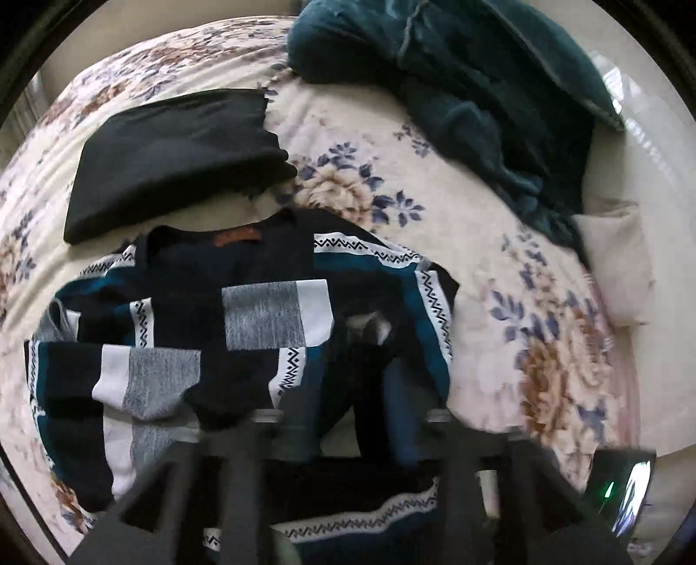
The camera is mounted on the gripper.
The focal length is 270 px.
- Tell me which of the surface at (x=130, y=217) and the surface at (x=492, y=329) sits nearer to the lens.
- the surface at (x=130, y=217)
- Answer this for the image: the surface at (x=136, y=318) closer to the camera than the surface at (x=557, y=431)? Write 1 for yes and 0 for no.
- 1
- Find the depth of the surface at (x=547, y=230). I need it in cm. Round it.
- ~35 cm
- What depth would a depth sensor at the camera report for the surface at (x=251, y=265)? I need it in cm. Round it.
- ~21 cm
